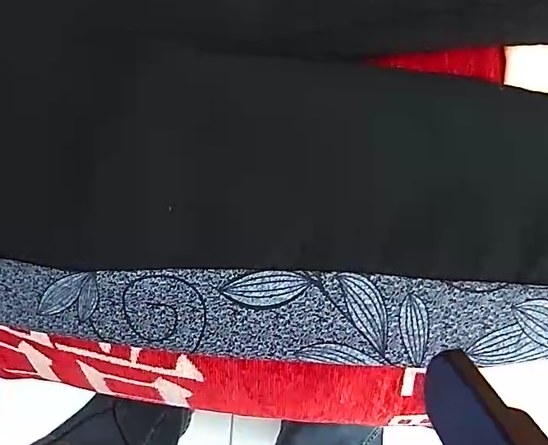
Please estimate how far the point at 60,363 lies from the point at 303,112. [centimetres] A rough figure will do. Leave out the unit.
26
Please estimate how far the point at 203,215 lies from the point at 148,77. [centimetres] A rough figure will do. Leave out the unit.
9
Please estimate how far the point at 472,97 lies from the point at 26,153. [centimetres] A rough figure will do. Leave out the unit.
28
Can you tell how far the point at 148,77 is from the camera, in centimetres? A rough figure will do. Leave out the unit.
30
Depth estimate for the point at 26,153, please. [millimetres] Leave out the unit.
298
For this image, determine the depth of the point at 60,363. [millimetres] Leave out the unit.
358
